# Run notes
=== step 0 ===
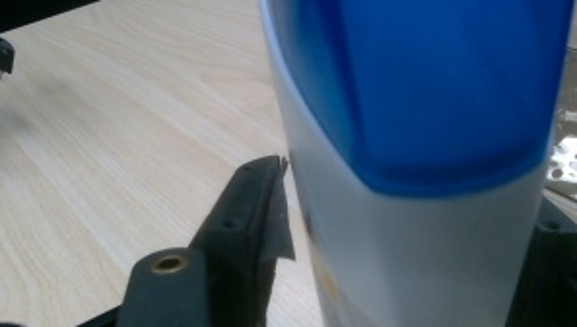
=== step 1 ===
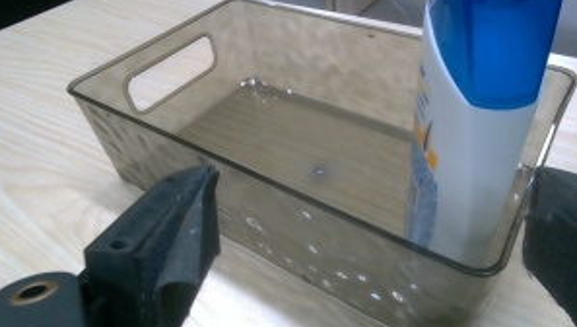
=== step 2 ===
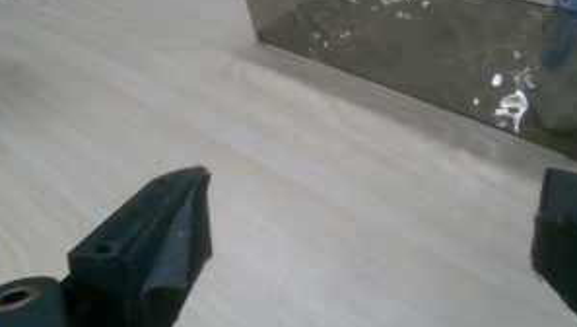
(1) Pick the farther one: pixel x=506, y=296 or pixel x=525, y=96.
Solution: pixel x=525, y=96
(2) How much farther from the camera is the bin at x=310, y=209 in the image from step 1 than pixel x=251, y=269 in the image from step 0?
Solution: 10 cm
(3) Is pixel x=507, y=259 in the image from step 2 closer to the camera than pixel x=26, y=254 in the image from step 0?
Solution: yes
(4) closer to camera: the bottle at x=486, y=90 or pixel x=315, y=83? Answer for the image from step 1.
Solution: the bottle at x=486, y=90
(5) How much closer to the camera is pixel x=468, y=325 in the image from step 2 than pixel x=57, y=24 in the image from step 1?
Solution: 38 cm
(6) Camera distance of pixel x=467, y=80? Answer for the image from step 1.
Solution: 11 cm
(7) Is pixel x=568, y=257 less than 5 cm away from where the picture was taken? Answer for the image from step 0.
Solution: no
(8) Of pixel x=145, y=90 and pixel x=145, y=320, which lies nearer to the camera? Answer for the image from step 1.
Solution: pixel x=145, y=320
